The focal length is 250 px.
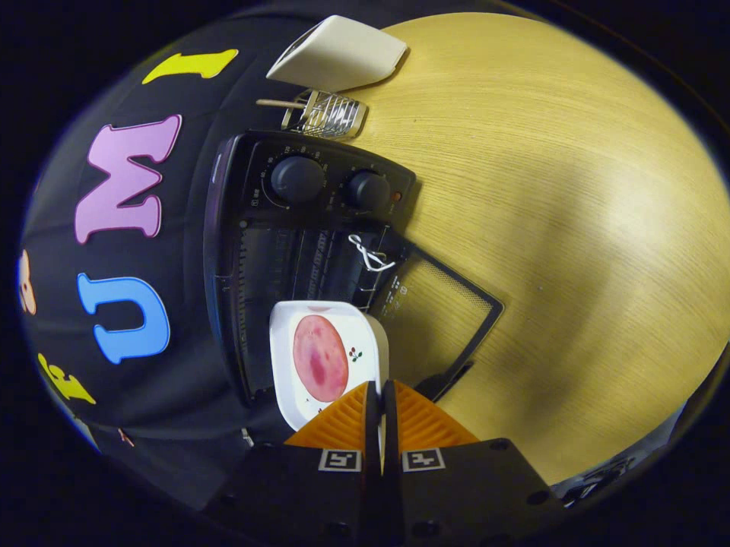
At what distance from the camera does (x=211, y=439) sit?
0.49 metres

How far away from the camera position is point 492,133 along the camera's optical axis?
176mm

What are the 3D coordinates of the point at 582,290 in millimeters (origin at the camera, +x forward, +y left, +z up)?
(141, -171, -13)

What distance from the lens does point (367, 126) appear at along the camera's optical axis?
299 millimetres

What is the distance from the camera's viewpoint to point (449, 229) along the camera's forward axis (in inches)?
9.20

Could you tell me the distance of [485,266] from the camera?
0.688 ft

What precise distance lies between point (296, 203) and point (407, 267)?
0.15m

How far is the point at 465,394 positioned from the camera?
0.754 feet

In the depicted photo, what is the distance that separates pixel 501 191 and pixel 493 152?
0.04 metres

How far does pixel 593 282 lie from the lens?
0.438ft

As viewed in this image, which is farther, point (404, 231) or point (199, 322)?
point (199, 322)

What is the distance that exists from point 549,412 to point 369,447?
0.686 ft

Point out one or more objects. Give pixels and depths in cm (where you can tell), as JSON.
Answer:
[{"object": "wooden counter", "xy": [576, 228], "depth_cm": 14.0}, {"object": "white plate", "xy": [287, 357], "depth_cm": 24.5}, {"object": "open toaster oven", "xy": [294, 228], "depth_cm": 18.5}, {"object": "pink food slice", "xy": [320, 359]}]

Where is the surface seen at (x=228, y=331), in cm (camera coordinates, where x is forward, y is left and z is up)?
(20.4, 13.0, -6.0)

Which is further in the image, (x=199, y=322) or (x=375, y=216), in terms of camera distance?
(x=199, y=322)

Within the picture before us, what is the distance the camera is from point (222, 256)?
16.4cm

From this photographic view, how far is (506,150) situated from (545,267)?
12.5cm

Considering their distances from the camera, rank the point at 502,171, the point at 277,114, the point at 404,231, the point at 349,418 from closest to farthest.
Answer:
1. the point at 349,418
2. the point at 502,171
3. the point at 404,231
4. the point at 277,114
